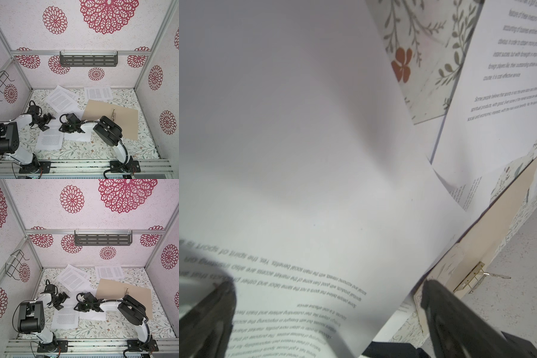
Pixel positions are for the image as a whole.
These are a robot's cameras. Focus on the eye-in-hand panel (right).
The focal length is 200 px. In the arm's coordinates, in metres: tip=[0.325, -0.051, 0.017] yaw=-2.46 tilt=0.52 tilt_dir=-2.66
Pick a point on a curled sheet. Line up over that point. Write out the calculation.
Curled sheet: at (278, 155)
Spot straight below the gripper: (312, 260)
Offset right in the image: about -0.010 m
Offset up in the image: about 0.061 m
Image right, in the arm's axes = (cos(yaw), sin(yaw)) = (cos(-2.46), sin(-2.46)) = (-0.777, -0.630)
Image up, in the arm's axes = (-sin(yaw), cos(yaw)) = (0.630, -0.777)
Move = offset right * image right + offset up * image up = -0.010 * (-0.777, -0.630) + 0.061 * (0.630, -0.777) = (0.046, -0.041) m
New position = tip + move = (0.325, -0.051) + (0.046, -0.041) = (0.371, -0.092) m
Length of the move = sqrt(0.046^2 + (-0.041)^2) = 0.062 m
Lined up before the move (within 0.02 m)? 0.062 >= 0.02, so no
